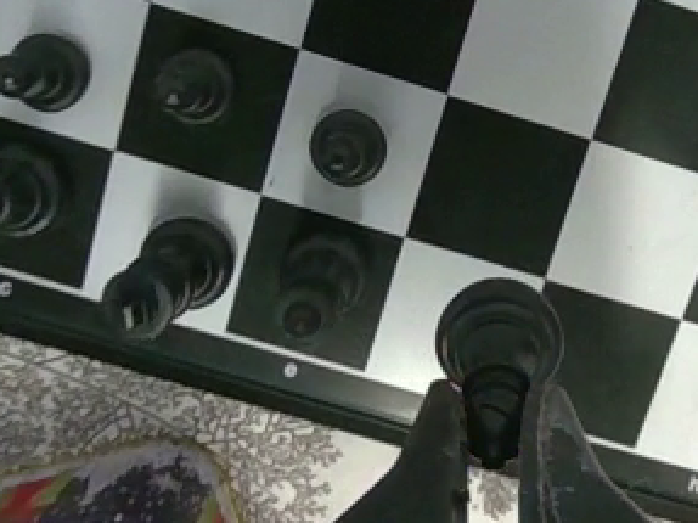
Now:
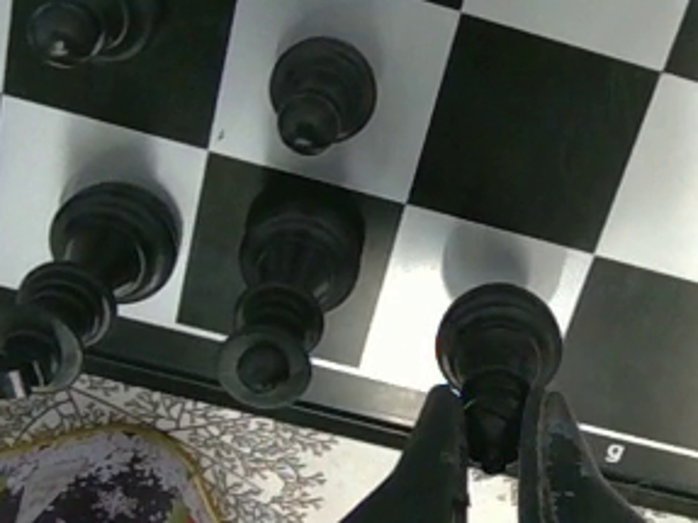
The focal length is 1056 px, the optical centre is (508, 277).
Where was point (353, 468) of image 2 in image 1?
[354, 477]
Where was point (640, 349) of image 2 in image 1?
[582, 358]
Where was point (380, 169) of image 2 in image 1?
[386, 209]
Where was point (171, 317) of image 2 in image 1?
[222, 326]
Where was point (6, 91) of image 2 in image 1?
[118, 148]
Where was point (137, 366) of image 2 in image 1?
[191, 367]
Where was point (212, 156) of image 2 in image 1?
[263, 199]
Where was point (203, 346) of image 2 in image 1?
[244, 351]
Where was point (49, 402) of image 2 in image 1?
[112, 416]
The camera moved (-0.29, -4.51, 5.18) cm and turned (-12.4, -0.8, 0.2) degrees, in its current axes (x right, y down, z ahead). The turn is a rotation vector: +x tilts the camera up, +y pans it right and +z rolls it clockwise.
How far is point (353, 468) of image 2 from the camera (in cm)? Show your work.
Same point in image 1: (354, 477)
Lens distortion: small
With the camera's turn undone = (354, 477) rotated by (12.4, 0.8, -0.2) degrees = (372, 246)
Disparity in y = 246 - 468 = -222 px
Pixels from centre = 246 - 277 = -31 px
Depth = (focal length * move down - pixels from centre * move ahead) / disparity = (1056 * (-4.51) - (-31) * 5.18) / (-222) = (-4762.56 - (-160.58)) / (-222) = -4601.98 / (-222) = 20.7 cm
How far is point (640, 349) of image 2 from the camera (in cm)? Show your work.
Same point in image 1: (582, 358)
Lens distortion: small
With the camera's turn undone = (582, 358) rotated by (12.4, 0.8, -0.2) degrees = (597, 128)
Disparity in y = 128 - 349 = -221 px
Pixels from centre = 128 - 277 = -149 px
Depth = (focal length * move down - pixels from centre * move ahead) / disparity = (1056 * (-4.51) - (-149) * 5.18) / (-221) = (-4762.56 - (-771.82)) / (-221) = -3990.74 / (-221) = 18.1 cm
